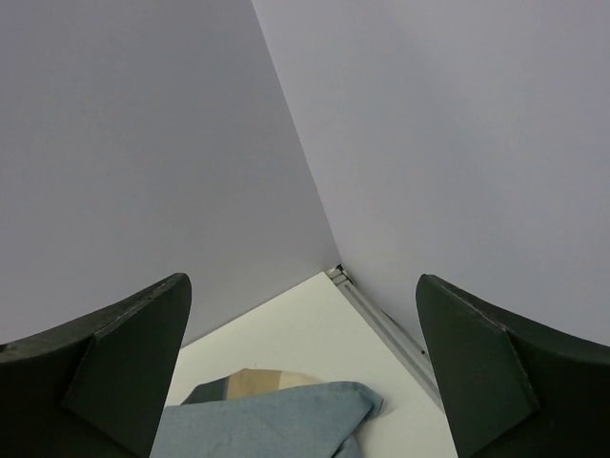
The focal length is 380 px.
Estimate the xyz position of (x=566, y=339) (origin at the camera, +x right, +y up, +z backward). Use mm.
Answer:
(56, -24, -78)

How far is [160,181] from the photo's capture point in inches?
29.26

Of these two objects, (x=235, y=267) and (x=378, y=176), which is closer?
(x=378, y=176)

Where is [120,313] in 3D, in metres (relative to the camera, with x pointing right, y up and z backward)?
(-0.049, -0.023, -0.100)

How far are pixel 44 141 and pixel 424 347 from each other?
2.583 feet

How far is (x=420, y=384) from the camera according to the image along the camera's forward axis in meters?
0.67

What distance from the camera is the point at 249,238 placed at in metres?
0.87

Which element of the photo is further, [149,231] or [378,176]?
[149,231]

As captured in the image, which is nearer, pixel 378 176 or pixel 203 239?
pixel 378 176

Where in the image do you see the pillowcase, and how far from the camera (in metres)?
(266, 420), 0.651 metres

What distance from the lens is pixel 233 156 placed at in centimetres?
77.0

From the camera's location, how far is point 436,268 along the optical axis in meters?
0.54

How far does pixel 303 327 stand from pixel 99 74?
2.104 ft

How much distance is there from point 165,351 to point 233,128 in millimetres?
671

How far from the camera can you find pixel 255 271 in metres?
0.92

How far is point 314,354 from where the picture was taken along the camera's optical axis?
791 millimetres

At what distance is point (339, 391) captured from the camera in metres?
0.66

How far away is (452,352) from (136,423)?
0.09 metres
